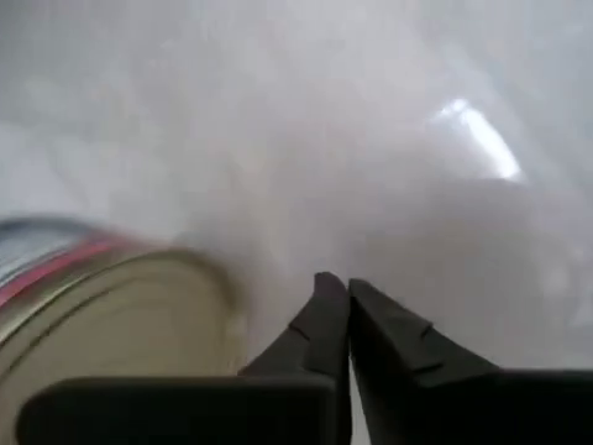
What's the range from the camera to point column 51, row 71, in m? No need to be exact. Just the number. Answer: 0.17
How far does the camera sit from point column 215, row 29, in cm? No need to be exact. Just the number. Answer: 14
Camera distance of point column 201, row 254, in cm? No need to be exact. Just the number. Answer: 14
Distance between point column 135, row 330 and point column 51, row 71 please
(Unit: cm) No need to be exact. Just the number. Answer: 12
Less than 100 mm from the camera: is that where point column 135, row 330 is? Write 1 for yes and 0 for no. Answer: 0
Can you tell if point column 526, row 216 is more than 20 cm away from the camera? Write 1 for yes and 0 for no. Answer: 0
